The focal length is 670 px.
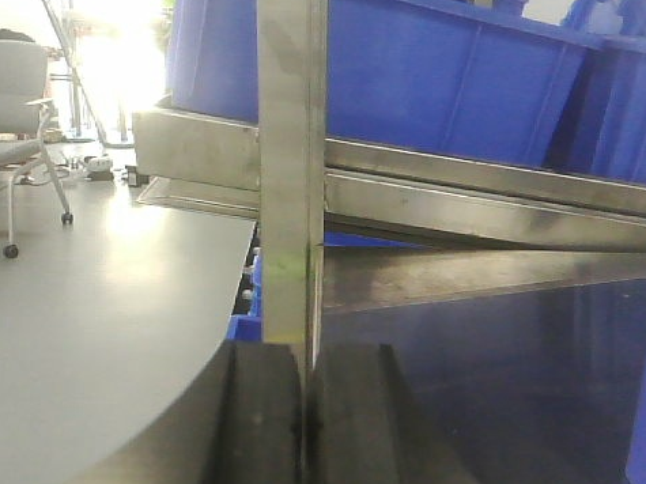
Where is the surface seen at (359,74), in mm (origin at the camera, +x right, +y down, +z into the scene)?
(39, -180, 726)

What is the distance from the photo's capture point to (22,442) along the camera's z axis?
1462mm

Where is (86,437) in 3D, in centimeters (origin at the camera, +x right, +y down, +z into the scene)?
(-52.8, 43.6, 148.9)

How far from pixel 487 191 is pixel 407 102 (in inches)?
5.18

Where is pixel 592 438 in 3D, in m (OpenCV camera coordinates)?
(0.143, 0.105, 0.373)

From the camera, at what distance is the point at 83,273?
2.367m

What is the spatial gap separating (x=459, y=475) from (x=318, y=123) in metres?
0.555

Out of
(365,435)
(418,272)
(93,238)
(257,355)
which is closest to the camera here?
(365,435)

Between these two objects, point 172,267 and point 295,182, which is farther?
point 172,267

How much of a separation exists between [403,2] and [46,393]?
136.4 cm

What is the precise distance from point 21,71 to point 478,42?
244.8 cm

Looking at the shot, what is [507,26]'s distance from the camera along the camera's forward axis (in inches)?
28.65

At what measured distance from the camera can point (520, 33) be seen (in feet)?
2.401

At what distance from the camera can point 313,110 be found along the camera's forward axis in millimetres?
614

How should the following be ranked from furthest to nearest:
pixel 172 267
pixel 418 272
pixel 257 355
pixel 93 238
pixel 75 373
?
pixel 93 238 > pixel 172 267 > pixel 75 373 > pixel 418 272 > pixel 257 355

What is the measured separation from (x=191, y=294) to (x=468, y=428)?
1.926 meters

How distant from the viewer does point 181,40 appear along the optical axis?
0.679m

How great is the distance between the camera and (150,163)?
0.669 meters

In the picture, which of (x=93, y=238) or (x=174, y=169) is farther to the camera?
(x=93, y=238)

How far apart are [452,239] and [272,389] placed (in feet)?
1.956

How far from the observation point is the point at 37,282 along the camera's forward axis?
2289mm

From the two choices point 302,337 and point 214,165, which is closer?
point 302,337

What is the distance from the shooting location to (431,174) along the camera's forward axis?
2.272 feet
